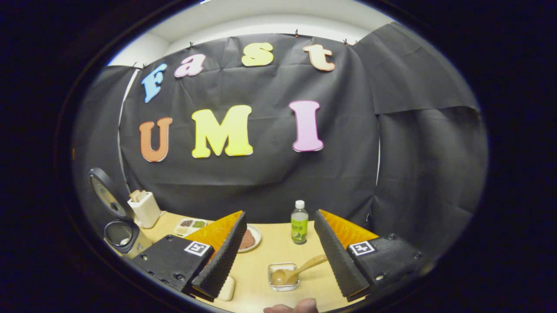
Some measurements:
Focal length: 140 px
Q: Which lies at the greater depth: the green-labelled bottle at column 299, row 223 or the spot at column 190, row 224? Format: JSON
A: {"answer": "spot at column 190, row 224"}
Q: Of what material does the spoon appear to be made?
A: Wood
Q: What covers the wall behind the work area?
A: Black fabric-like sheeting
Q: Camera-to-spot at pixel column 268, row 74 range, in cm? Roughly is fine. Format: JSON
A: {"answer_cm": 69}
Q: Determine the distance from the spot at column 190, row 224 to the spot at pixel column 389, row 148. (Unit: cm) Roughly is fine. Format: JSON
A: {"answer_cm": 120}
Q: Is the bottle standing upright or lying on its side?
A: Standing upright
